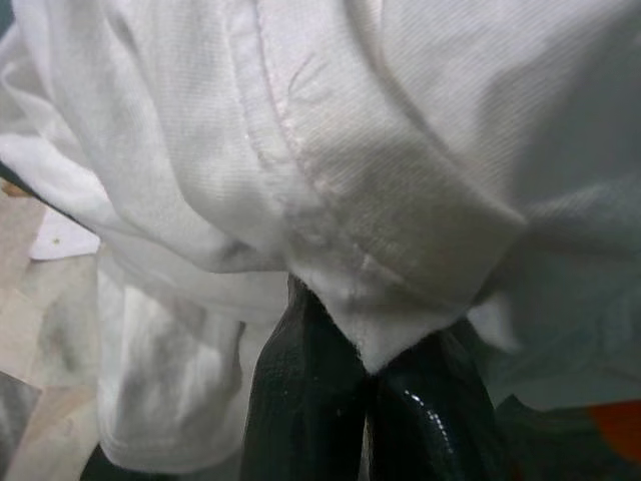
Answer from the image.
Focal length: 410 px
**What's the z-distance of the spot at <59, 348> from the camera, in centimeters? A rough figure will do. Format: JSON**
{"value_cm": 80}

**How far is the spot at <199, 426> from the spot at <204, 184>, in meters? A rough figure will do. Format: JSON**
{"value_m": 0.12}

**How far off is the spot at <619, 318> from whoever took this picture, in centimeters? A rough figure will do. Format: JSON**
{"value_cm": 8}

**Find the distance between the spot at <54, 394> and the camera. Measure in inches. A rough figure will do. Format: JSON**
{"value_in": 30}

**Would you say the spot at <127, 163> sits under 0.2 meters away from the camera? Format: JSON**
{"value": true}

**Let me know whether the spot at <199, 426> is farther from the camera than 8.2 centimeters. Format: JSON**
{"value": true}

